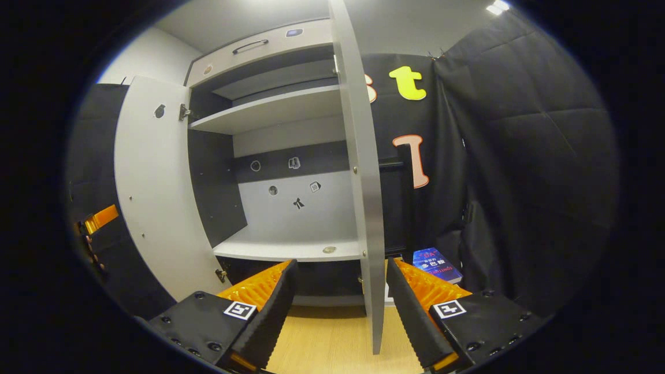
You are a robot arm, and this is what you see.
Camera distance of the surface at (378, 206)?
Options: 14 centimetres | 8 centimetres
14 centimetres

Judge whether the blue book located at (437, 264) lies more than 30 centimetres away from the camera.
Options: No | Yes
Yes

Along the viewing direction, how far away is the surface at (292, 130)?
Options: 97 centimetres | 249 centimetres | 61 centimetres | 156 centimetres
61 centimetres

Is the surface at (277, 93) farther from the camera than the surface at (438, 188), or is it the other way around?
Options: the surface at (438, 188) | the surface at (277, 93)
the surface at (438, 188)

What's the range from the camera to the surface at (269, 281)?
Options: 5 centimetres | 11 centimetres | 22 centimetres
11 centimetres

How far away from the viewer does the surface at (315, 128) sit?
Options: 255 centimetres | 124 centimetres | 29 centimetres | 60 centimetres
60 centimetres

